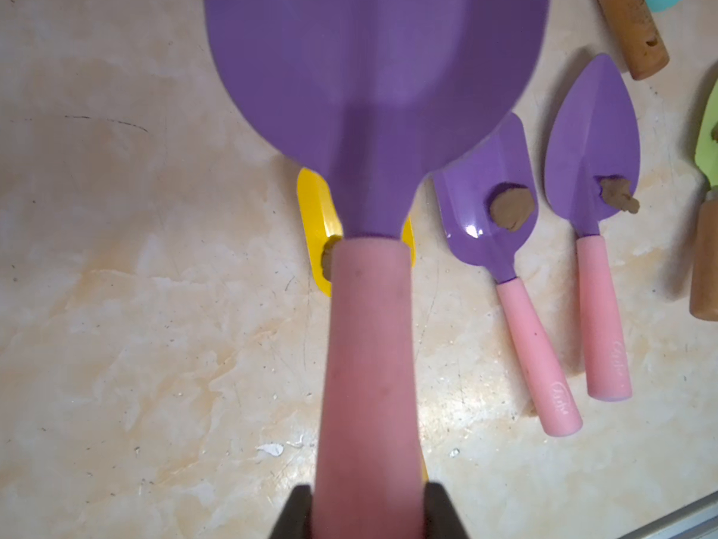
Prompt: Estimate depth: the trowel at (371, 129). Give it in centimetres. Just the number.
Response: 9.4

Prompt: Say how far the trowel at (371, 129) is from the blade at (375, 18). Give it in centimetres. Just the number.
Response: 2.2

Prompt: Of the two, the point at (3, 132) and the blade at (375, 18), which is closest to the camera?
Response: blade at (375, 18)

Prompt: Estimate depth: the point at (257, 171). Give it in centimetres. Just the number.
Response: 26.2

